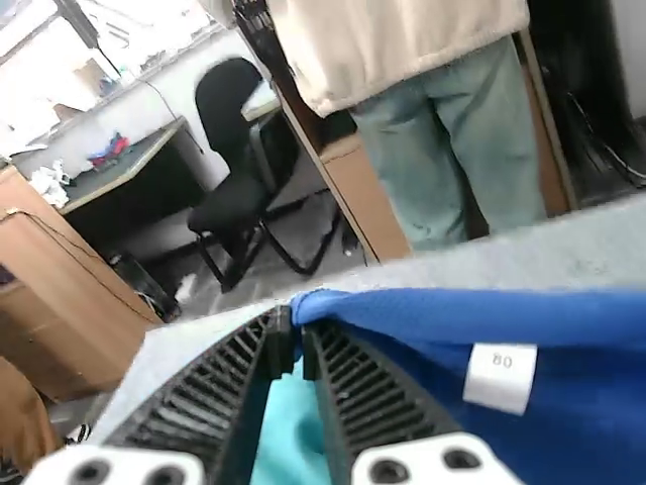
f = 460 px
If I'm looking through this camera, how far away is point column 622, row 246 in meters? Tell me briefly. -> 0.353 m or so.
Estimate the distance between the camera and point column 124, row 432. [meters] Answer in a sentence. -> Point column 124, row 432 sits about 0.082 m away.
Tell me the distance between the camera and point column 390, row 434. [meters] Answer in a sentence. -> It's about 0.081 m away.
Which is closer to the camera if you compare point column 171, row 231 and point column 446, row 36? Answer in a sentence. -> I'd say point column 446, row 36.
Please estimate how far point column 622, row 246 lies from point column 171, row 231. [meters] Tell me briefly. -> ~2.311 m
